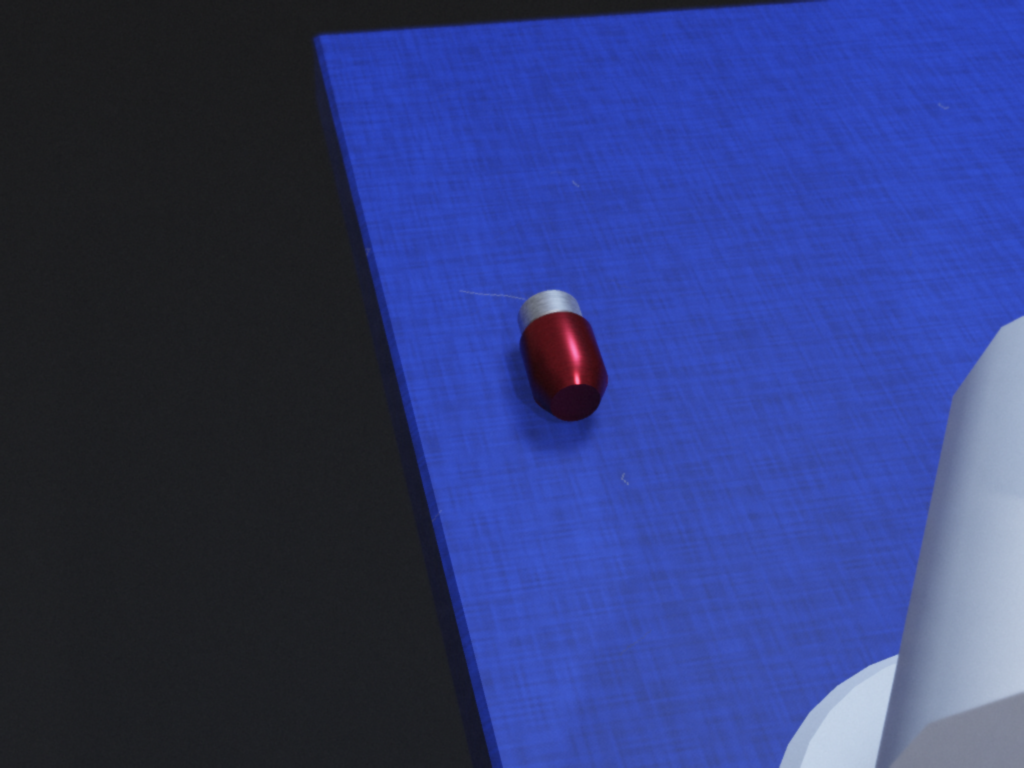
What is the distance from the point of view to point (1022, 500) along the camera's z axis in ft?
0.80

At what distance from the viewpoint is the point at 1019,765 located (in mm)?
222

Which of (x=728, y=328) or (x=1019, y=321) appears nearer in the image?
(x=1019, y=321)

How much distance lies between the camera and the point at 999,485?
9.91 inches

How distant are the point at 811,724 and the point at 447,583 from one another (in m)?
0.11

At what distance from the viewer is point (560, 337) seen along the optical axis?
0.43 metres

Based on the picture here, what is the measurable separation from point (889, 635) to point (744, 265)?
14.6 centimetres

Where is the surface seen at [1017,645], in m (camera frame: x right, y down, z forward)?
(0.070, 0.036, 0.220)

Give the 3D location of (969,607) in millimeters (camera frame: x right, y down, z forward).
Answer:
(68, 33, 235)

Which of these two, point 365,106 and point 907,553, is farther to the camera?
point 365,106

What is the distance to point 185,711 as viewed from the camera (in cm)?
134.1

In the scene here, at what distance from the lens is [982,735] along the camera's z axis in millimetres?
220

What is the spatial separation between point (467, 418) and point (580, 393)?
0.109ft

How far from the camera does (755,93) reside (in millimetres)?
569

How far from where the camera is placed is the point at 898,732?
0.23 meters

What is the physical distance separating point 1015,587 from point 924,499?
197 millimetres

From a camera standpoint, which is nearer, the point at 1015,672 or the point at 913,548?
the point at 1015,672
